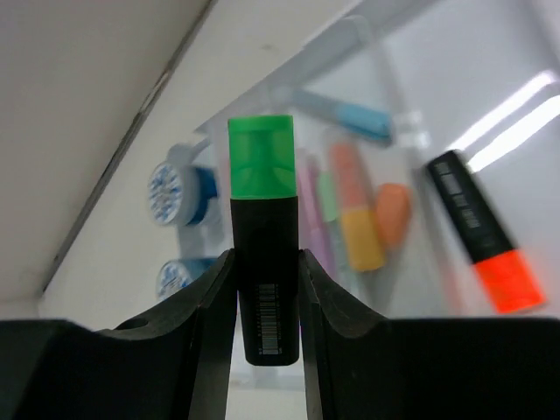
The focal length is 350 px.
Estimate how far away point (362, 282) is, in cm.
25.6
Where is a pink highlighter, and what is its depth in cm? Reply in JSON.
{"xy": [306, 165], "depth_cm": 30.3}
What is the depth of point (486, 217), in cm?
20.7
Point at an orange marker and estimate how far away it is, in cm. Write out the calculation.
Pixel: (512, 289)
Opposite edges: (441, 156), (523, 309)
Size in the image = sqrt((523 - 441)**2 + (309 - 156)**2) = 174 px
True size ~ 10.3 cm
Depth = focal length * true size / size in the image = 350 * 10.3 / 174 = 20.7 cm
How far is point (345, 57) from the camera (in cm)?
27.7
